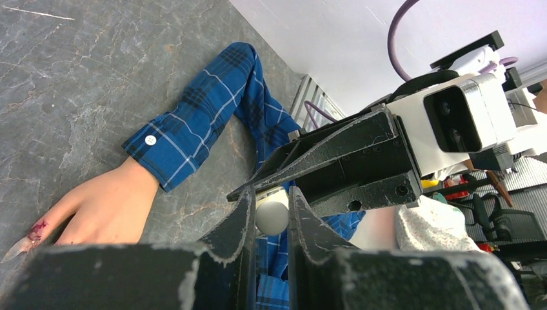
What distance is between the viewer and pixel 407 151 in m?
0.193

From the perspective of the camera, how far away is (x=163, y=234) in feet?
1.174

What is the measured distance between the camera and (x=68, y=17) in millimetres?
371

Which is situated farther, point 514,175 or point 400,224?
point 514,175

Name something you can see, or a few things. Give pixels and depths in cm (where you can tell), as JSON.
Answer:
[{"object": "nails", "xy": [18, 248], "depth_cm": 25.1}, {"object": "white cap", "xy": [272, 217]}]

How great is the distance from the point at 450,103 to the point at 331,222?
0.355 metres

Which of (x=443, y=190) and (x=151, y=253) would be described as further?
(x=443, y=190)

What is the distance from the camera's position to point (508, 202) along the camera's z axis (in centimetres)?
291.6

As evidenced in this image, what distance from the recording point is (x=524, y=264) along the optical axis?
10.826 ft

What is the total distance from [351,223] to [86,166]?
0.510 meters

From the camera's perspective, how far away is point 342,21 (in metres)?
0.655

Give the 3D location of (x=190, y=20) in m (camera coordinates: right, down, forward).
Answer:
(-0.169, -0.262, 0.535)

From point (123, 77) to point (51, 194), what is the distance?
0.611 feet

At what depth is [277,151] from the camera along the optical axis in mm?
231

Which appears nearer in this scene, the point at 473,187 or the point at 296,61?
the point at 296,61

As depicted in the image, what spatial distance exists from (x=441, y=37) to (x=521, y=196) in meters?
4.139

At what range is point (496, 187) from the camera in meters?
2.842

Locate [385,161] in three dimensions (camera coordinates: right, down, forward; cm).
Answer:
(7.7, 0.4, 20.1)
